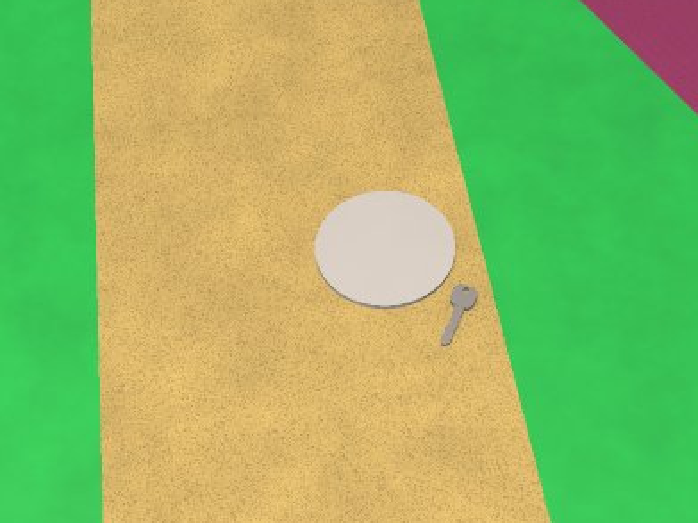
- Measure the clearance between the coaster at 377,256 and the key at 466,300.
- 0.9 centimetres
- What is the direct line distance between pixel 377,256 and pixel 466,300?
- 7.4 centimetres
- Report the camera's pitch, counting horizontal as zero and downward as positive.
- 56°
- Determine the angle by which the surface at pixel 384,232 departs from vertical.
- 90°
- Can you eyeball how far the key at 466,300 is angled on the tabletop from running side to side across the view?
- 67°
